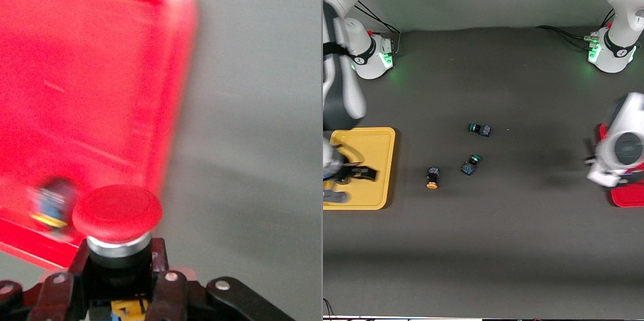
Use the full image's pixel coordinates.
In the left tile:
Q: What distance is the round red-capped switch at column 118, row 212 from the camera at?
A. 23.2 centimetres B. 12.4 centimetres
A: B.
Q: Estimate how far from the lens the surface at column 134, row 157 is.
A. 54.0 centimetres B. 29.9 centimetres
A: B.
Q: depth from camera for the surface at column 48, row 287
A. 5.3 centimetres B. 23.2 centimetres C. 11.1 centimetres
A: C.
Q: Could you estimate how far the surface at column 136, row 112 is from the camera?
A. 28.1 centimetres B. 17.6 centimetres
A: A.
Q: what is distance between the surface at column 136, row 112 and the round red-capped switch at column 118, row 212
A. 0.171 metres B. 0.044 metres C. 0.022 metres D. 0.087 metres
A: A.
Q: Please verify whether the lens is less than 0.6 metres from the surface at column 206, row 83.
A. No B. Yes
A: B.
